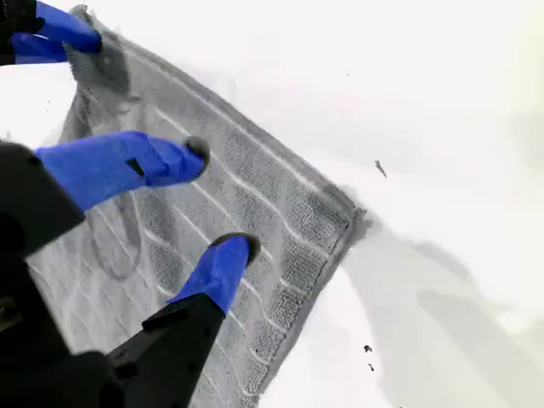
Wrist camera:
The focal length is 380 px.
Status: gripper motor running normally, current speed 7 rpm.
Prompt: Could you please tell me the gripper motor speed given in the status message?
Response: 7 rpm

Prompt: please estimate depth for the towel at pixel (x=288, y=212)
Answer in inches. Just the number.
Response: 8.3

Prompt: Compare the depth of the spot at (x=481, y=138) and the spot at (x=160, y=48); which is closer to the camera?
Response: spot at (x=481, y=138)

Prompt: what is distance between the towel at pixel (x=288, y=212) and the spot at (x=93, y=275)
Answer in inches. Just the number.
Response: 9.4

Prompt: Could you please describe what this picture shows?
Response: A gripper with blue, dark-tipped fingers is over a grey striped towel lying on a white surface with a few small dark marks.

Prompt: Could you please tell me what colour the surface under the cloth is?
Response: The surface is white.

